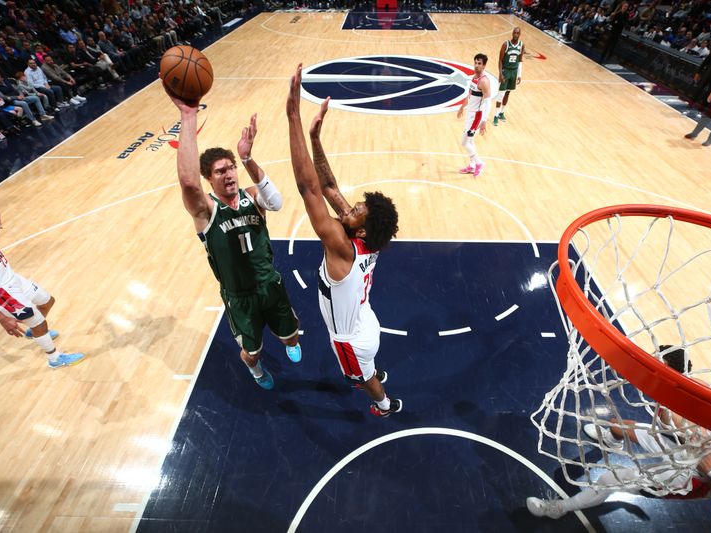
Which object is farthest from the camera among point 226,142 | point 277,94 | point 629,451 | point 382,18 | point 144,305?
point 382,18

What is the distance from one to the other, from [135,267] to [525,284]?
488 centimetres

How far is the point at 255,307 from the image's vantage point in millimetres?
3225

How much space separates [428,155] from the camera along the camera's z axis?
295 inches

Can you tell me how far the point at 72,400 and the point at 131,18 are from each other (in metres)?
15.4

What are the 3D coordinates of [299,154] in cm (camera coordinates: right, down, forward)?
(-32, -64, 227)

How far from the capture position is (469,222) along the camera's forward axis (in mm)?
5757

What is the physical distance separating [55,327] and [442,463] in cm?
424

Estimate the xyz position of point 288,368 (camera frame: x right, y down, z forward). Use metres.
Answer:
(-0.65, 0.99, 3.87)

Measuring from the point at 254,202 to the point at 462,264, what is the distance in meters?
2.94

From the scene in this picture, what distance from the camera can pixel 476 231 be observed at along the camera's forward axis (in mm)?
5587

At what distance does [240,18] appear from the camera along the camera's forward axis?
19677 mm

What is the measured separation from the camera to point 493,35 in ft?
52.8

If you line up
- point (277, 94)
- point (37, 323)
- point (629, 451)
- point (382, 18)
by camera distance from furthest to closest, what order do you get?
1. point (382, 18)
2. point (277, 94)
3. point (37, 323)
4. point (629, 451)

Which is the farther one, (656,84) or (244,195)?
(656,84)

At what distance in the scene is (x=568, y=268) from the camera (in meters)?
2.12

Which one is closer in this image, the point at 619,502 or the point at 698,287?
the point at 619,502

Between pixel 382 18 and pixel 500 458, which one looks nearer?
pixel 500 458

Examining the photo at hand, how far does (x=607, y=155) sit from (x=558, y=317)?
4.98 meters

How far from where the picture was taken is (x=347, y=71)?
11908 millimetres

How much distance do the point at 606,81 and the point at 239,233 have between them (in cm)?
1286

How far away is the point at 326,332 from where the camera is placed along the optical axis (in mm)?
4186

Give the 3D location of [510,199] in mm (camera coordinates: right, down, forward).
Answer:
(2482, -1072, 6258)
